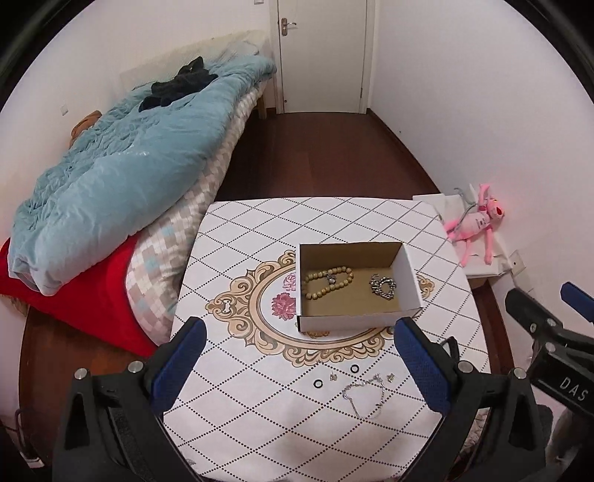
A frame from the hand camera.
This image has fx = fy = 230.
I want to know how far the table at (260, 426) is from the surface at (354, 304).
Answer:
about 0.247 meters
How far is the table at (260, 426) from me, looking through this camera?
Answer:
about 0.250 meters
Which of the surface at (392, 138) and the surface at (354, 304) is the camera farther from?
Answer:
the surface at (392, 138)
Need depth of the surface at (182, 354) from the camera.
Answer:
about 0.081 meters
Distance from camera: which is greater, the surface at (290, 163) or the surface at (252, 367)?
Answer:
the surface at (290, 163)
